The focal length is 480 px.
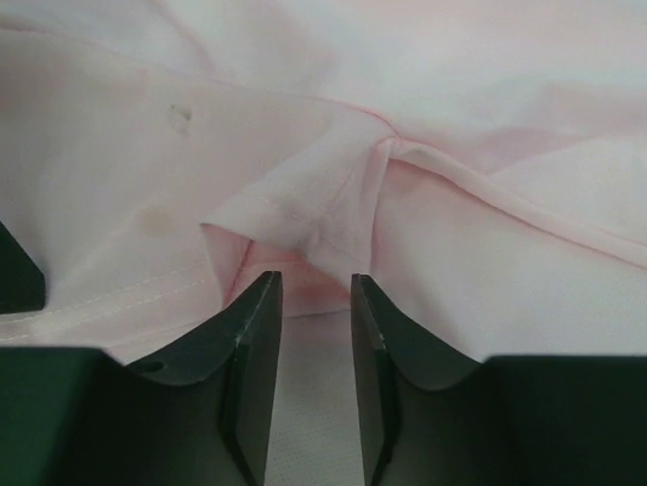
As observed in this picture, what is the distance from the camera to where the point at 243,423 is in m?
0.086

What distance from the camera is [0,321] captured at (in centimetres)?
16.5

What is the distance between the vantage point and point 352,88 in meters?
0.188

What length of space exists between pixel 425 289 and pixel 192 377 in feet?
0.371

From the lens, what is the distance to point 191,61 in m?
0.189

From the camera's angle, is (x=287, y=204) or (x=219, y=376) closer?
(x=219, y=376)

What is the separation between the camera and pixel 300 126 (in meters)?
0.182

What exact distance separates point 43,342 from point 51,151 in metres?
0.071

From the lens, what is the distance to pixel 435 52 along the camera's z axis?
193mm

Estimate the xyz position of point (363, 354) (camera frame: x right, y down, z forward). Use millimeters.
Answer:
(9, 26, 111)

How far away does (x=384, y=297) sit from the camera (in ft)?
0.404

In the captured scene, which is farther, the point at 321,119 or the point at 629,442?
the point at 321,119

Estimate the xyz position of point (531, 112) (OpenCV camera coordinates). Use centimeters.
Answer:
(8.2, -5.2, 18.6)

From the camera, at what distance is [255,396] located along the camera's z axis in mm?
100

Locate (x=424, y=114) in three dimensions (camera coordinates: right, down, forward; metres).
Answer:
(0.040, -0.050, 0.185)

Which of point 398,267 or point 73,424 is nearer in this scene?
point 73,424

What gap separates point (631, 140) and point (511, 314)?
3.39 inches

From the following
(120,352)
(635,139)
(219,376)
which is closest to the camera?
(219,376)

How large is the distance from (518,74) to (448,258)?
8.3cm

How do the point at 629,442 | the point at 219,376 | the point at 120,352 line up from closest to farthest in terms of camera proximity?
the point at 629,442
the point at 219,376
the point at 120,352

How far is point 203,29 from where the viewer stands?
19.2cm

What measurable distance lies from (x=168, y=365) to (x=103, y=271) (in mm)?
107

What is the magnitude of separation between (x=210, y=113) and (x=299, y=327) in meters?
0.089
